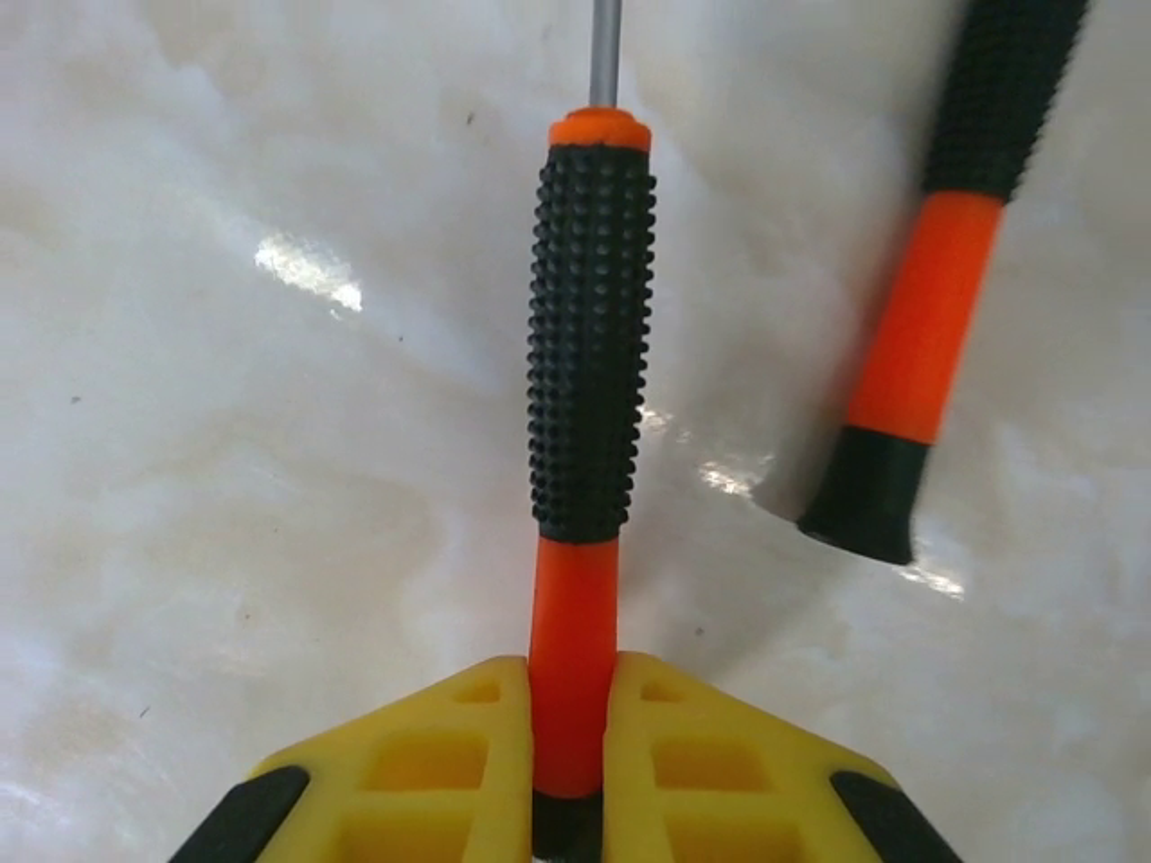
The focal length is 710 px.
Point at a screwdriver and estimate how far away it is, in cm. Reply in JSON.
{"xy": [597, 202], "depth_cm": 6.9}
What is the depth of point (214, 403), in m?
0.091
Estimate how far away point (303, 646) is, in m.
0.097
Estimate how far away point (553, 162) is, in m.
0.071
